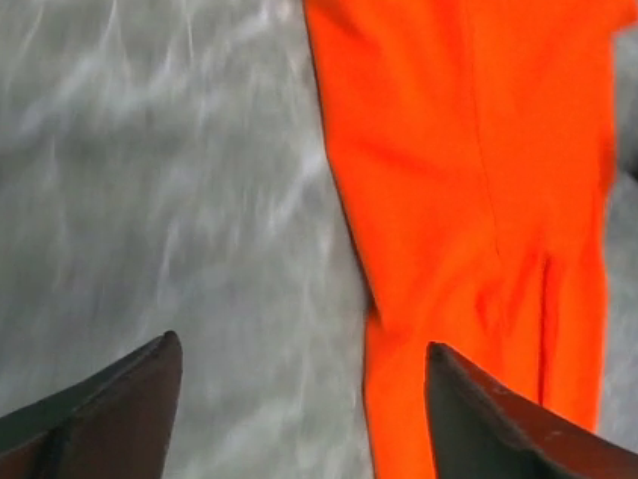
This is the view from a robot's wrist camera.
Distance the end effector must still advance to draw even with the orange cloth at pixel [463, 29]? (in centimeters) 16.3
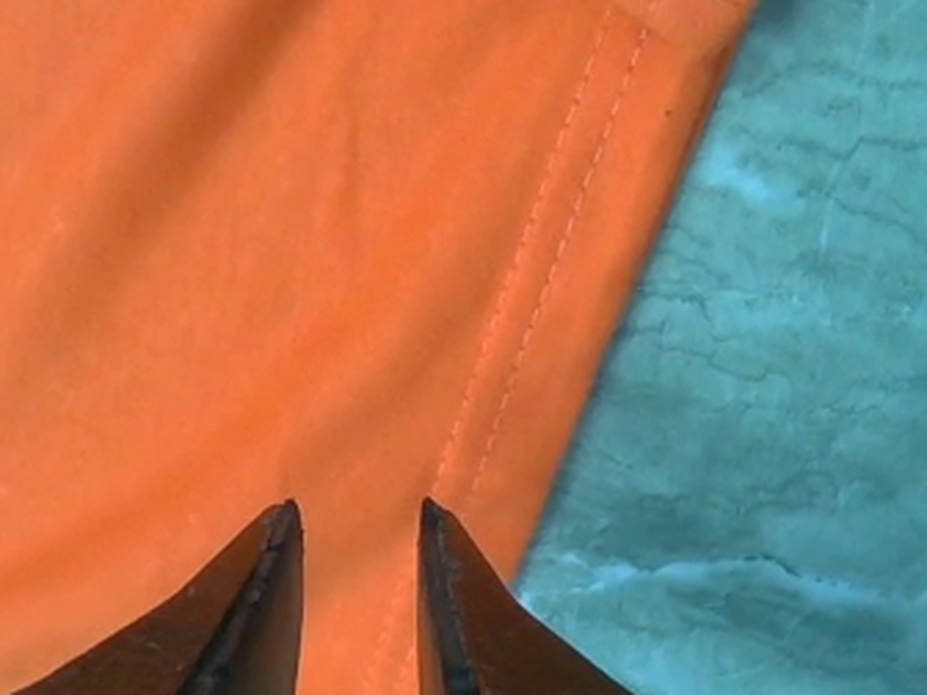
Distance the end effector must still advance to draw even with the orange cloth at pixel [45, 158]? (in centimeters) 7.4
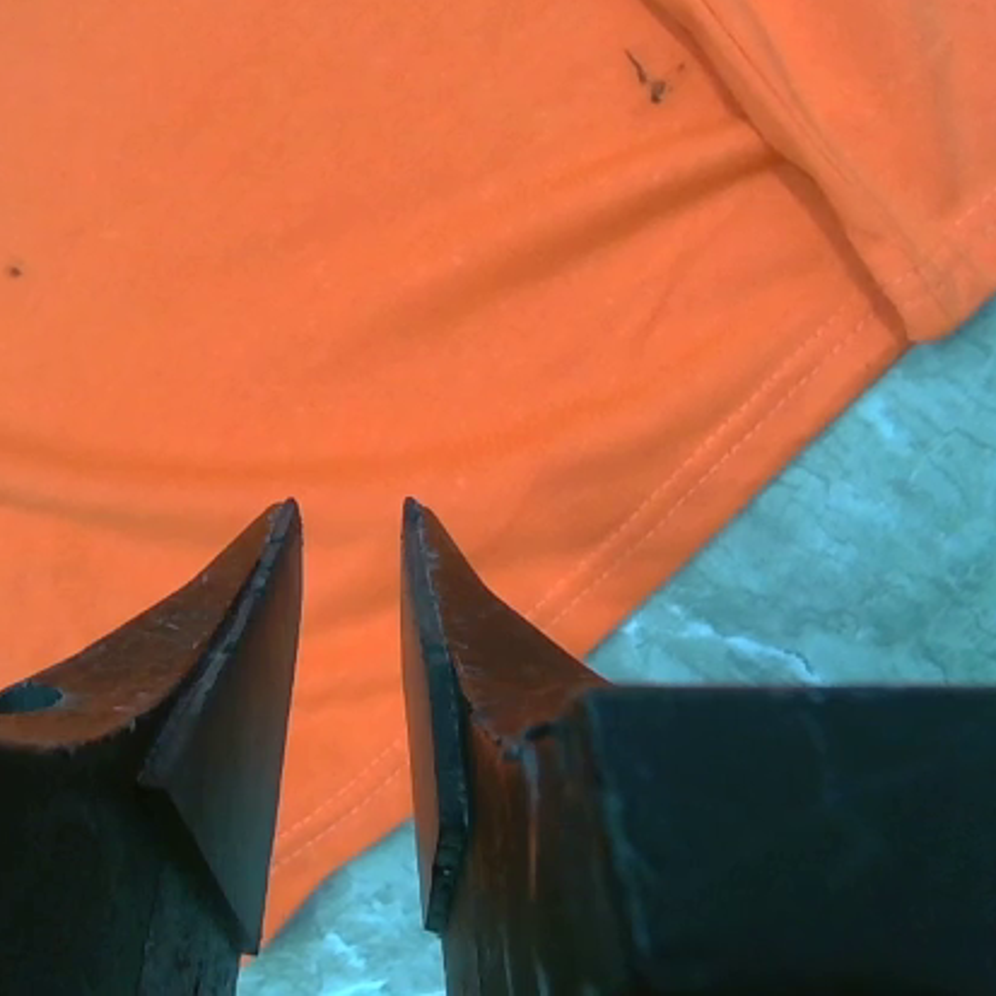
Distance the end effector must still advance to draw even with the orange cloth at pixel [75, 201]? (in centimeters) 13.1
